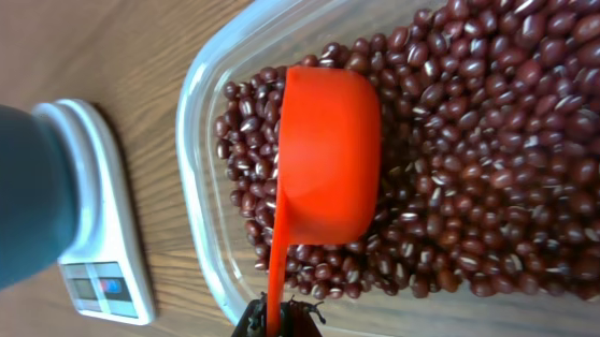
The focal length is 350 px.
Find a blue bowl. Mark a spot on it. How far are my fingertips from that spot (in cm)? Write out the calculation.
Where the fingertips would meet: at (285, 319), depth ~ 9.5 cm
Blue bowl: at (13, 210), depth ~ 24.6 cm
Forward = object depth - fingertip depth = 24.6 - 9.5 = 15.1 cm
Right of the fingertips ~ -19.4 cm
Down from the fingertips ~ -2.1 cm
Distance = sqrt(forward**2 + right**2 + down**2) = sqrt(15.1**2 + (-19.4)**2 + (-2.1)**2) = 24.7 cm
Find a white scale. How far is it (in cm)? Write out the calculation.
Pixel: (101, 261)
Opposite edges: (65, 99), (114, 319)
Apparent span = sqrt((114 - 65)**2 + (319 - 99)**2) = 225 px
Real span ~ 21.3 cm
Distance = focal length * real span / apparent span = 350 * 21.3 / 225 = 33.1 cm
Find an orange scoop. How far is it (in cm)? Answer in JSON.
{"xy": [328, 166], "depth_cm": 9.9}
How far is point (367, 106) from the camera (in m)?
0.104
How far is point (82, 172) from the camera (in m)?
0.287
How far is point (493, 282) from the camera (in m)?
0.109
